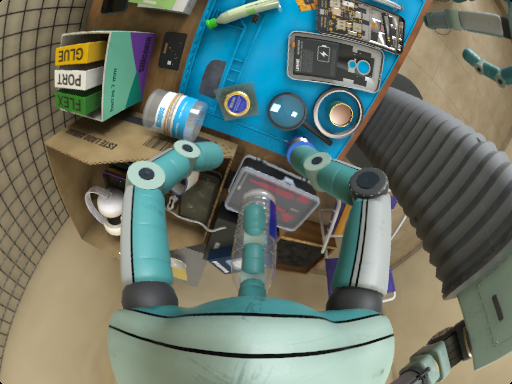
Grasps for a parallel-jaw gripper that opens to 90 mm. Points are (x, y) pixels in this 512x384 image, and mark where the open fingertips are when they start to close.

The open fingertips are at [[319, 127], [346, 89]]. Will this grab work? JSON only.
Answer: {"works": true}

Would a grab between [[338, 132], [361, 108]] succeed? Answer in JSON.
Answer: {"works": false, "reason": "slips"}

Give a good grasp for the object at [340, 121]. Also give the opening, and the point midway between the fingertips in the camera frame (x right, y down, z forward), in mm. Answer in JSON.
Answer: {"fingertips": [[327, 126], [350, 99]], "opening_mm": 59, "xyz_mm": [134, -127, 272]}

